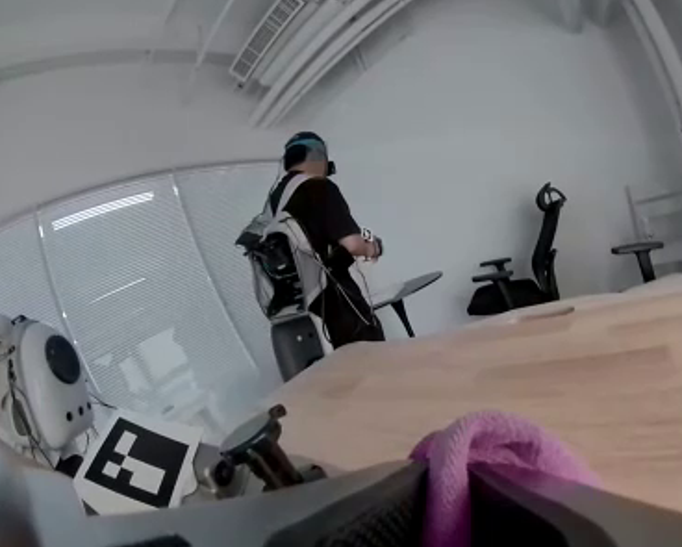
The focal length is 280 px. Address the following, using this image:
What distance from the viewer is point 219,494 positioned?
6.28 inches

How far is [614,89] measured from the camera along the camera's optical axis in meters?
1.061

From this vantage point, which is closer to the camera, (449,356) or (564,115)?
(449,356)

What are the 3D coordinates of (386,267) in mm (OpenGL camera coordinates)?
(419, 57, -2670)

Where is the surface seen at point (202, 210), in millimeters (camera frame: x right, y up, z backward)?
(-1139, 522, -2398)

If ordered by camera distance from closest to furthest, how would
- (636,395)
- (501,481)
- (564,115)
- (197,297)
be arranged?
(501,481) < (636,395) < (564,115) < (197,297)

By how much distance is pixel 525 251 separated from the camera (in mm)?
1717

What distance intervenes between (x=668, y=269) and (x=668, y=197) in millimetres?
503

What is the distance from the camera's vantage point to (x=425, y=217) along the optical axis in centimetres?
225.5

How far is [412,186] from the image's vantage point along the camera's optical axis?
89.56 inches

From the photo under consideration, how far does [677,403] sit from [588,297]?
1.045ft

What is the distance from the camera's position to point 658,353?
0.496 ft

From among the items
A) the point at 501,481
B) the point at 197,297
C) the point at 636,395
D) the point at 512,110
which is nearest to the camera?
the point at 501,481

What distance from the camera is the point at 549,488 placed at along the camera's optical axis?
0.047 meters

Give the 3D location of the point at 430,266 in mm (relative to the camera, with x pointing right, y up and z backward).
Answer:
(748, 77, -2318)

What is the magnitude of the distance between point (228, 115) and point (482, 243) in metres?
2.583

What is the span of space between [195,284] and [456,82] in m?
2.430

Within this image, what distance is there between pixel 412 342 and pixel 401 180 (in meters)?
1.986

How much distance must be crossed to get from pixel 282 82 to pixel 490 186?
1.929 metres

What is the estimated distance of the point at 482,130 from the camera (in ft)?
5.795

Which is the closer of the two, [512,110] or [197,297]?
[512,110]

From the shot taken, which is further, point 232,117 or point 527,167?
point 232,117

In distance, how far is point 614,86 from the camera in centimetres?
105.5
